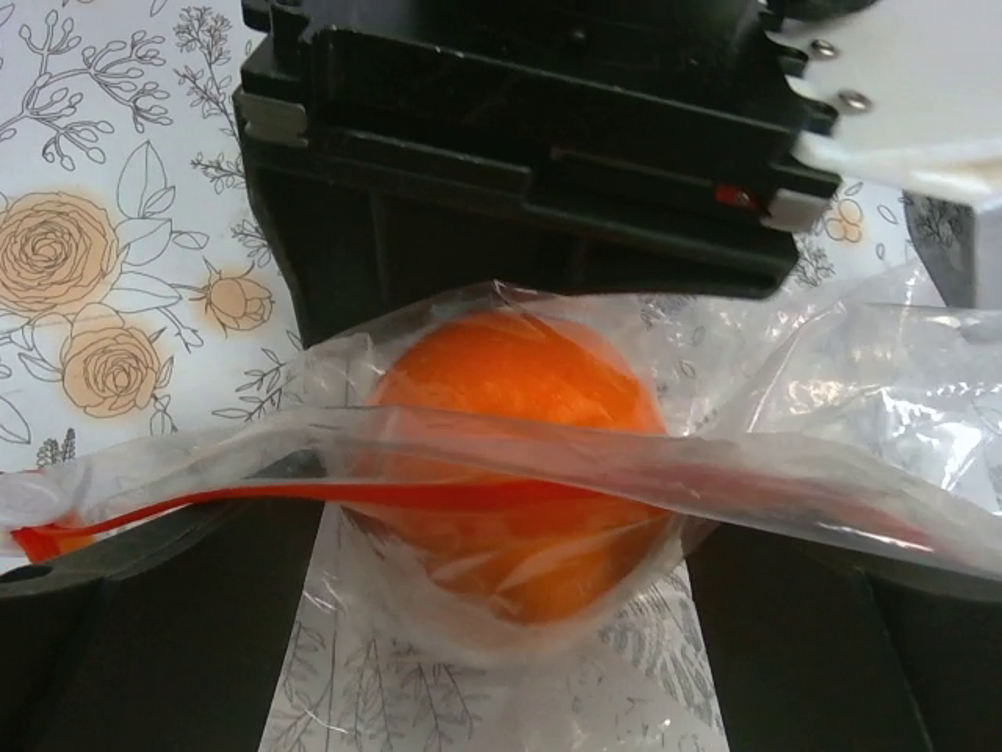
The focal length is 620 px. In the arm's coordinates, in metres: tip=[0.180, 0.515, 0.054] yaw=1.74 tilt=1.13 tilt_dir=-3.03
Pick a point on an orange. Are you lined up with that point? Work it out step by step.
Orange: pixel (537, 564)
Spot straight below the gripper: (495, 461)
Error right in the picture ≈ 0.006 m
Error up in the picture ≈ -0.023 m
Picture right, in the arm's axes = (cos(yaw), sin(yaw)) = (cos(1.74), sin(1.74)) = (-0.168, 0.986)
Picture up, in the arm's axes = (-sin(yaw), cos(yaw)) = (-0.986, -0.168)
Move = error right × picture right + error up × picture up = 0.006 × (-0.168, 0.986) + (-0.023) × (-0.986, -0.168) = (0.022, 0.010) m
Goal = tip + move = (0.180, 0.515) + (0.022, 0.010) = (0.202, 0.525) m
Length of the move = √(0.022² + 0.010²) = 0.024 m
Lined up (within 0.02 m)? 0.024 ≥ 0.02, so no
